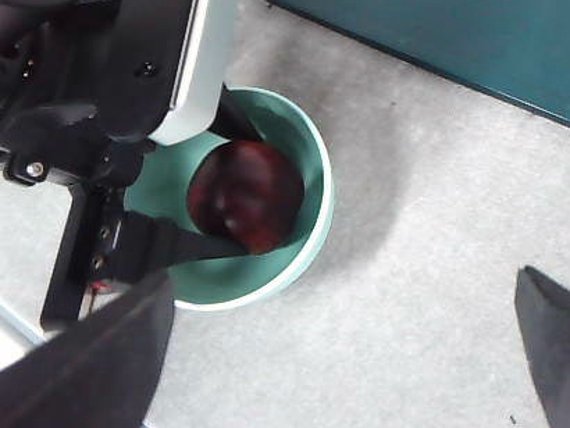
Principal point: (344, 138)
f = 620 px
Could you estimate how far the dark maroon plum is from the gripper's fingertips in each direction? Please give signed x, y, z in cm, where the axes are x right, y down, z forward.
(-5.2, -0.4, 19.5)
